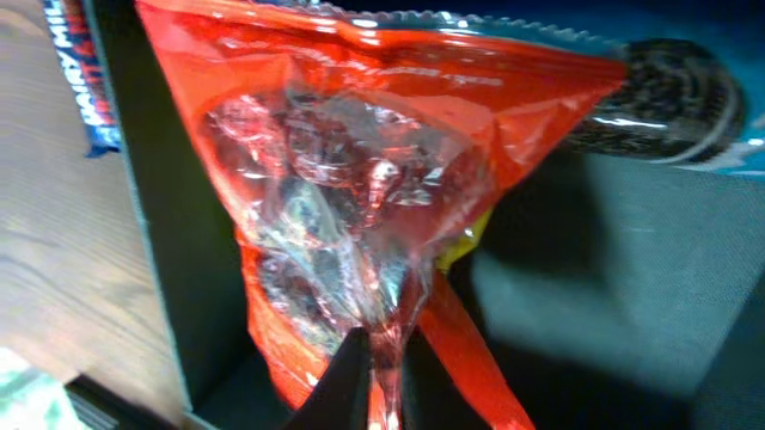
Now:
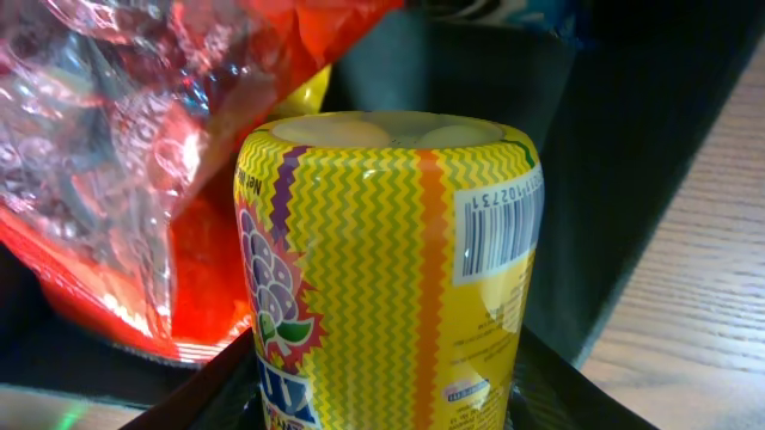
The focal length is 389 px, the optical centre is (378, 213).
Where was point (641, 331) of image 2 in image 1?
out of view
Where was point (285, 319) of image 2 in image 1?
out of view
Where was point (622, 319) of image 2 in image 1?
out of view
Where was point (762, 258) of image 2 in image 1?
out of view
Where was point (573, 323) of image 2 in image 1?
out of view
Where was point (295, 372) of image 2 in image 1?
out of view
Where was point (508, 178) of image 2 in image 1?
out of view
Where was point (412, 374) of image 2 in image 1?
out of view
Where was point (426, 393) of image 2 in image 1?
out of view
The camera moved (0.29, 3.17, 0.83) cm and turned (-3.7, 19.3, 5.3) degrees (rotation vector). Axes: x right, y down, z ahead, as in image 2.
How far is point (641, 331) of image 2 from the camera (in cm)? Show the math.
Same point in image 1: out of view, so can't triangulate
Depth ≈ 19.5 cm
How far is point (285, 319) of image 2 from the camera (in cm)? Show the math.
Same point in image 1: out of view, so can't triangulate
Depth ≈ 6.4 cm
